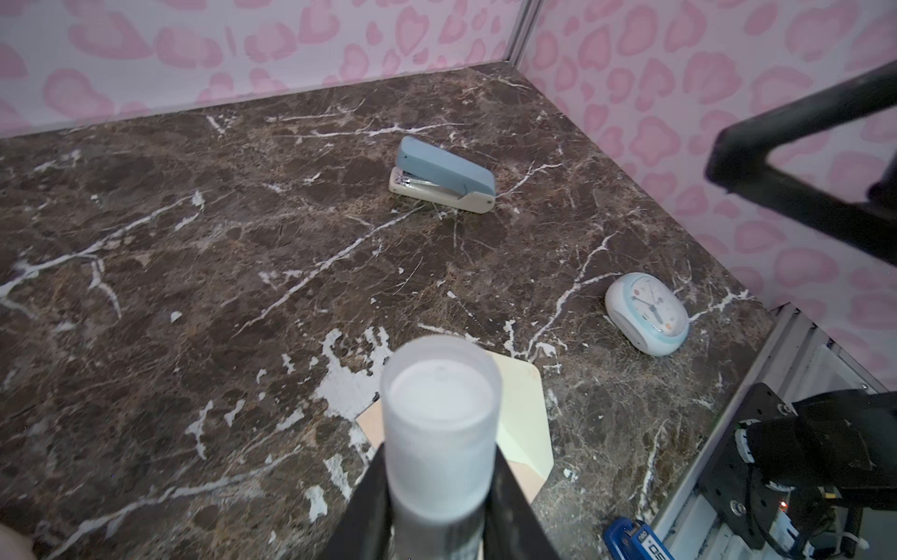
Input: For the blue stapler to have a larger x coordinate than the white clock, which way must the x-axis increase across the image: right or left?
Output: left
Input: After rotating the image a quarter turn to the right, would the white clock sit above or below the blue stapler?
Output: below
